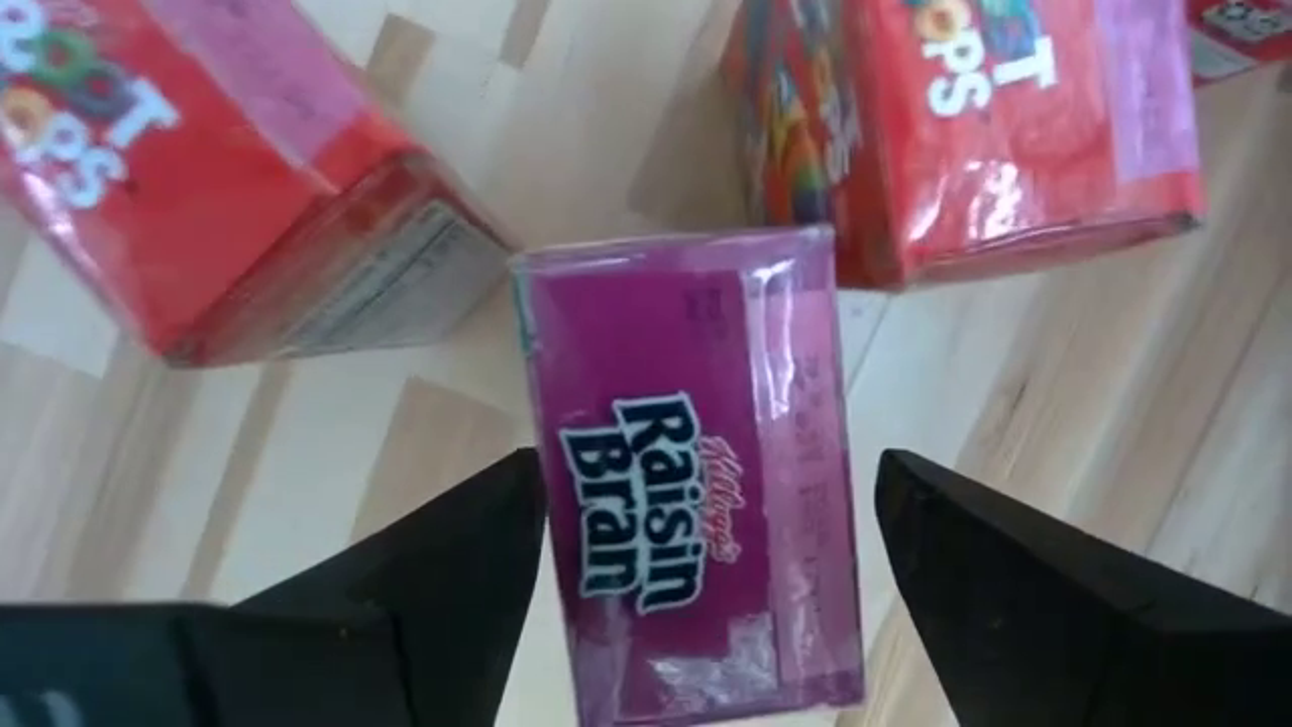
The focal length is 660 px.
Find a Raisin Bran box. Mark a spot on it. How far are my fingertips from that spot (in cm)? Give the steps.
Where the fingertips would meet: pixel (711, 477), depth ≈ 10.9 cm
Raisin Bran box: pixel (679, 326), depth ≈ 8.5 cm
Forward = object depth − fingertip depth = 8.5 − 10.9 = -2.4 cm
Right of the fingertips ≈ -0.7 cm
Down from the fingertips ≈ -2.4 cm
Straight-line distance = √(forward² + right² + down²) = √((-2.4)² + (-0.7)² + (-2.4)²) = 3.5 cm
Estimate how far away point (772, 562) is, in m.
0.088
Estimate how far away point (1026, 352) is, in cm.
20.9
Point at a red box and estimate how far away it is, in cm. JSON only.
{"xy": [271, 233], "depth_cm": 8.2}
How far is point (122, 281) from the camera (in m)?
0.081
